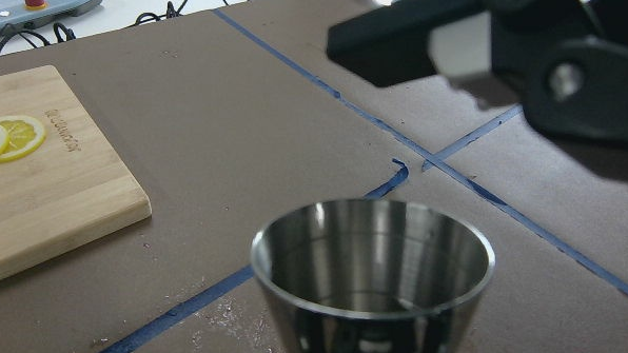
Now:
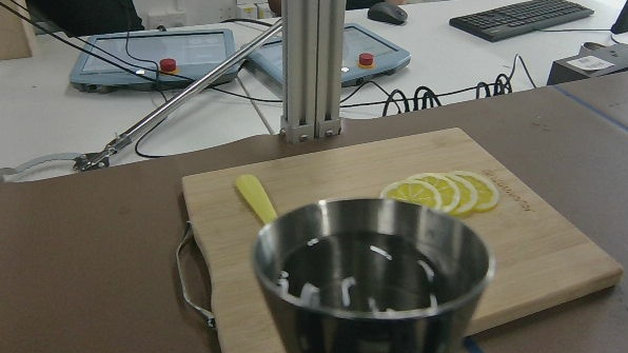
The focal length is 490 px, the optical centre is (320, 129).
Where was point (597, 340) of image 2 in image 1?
[83, 290]
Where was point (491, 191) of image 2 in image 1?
[36, 134]
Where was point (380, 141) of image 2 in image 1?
out of view
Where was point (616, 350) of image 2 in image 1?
[100, 296]
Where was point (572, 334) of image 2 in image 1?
[55, 288]
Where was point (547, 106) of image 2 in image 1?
[192, 32]
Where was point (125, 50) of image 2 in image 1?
out of view
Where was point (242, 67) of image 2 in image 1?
out of view
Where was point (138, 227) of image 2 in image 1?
out of view
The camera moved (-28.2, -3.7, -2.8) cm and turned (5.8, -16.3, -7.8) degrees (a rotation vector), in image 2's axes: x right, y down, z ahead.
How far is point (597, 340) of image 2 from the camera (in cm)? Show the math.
Match in image 1: (83, 290)
Lens distortion: small
With the camera's turn undone = (83, 290) rotated by (-5.8, 16.3, 7.8) degrees = (212, 306)
Disparity in x = 212 − 597 = -385 px
Pixels from centre = 212 − 320 = -108 px
Depth = (focal length × move right − pixels from centre × move ahead) ÷ disparity = (490 × (-28.2) − (-108) × (-2.8)) ÷ (-385) = (-13818 − 302.4) ÷ (-385) = -14120.4 ÷ (-385) = 36.7 cm
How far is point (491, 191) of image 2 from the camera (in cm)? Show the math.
Match in image 1: (36, 134)
Lens distortion: small
With the camera's turn undone = (36, 134) rotated by (-5.8, 16.3, 7.8) degrees = (197, 155)
Disparity in x = 197 − 491 = -294 px
Pixels from centre = 197 − 320 = -123 px
Depth = (focal length × move right − pixels from centre × move ahead) ÷ disparity = (490 × (-28.2) − (-123) × (-2.8)) ÷ (-294) = (-13818 − 344.4) ÷ (-294) = -14162.4 ÷ (-294) = 48.2 cm
